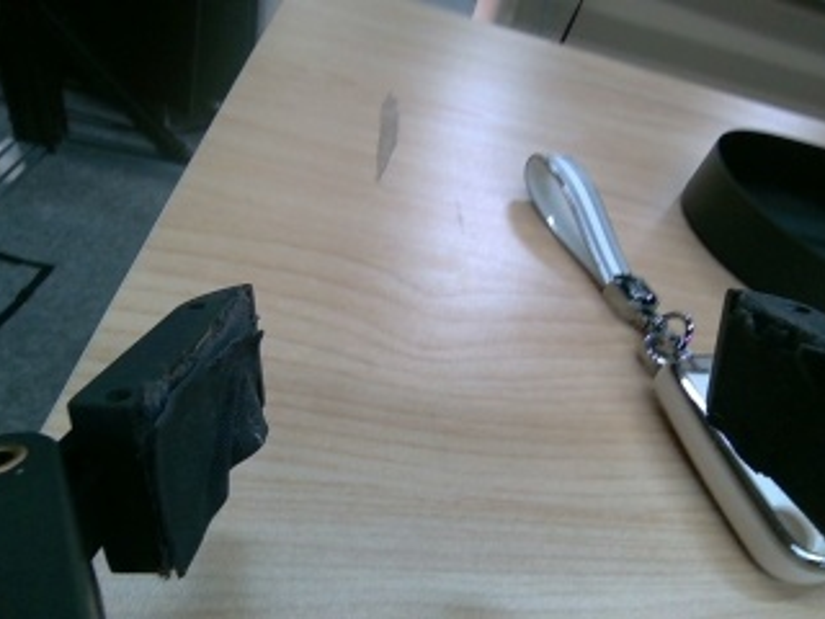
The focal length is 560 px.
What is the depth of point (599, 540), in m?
0.140
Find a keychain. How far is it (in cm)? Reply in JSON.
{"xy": [790, 548], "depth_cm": 13.9}
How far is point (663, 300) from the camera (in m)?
0.230
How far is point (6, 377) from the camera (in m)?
0.793
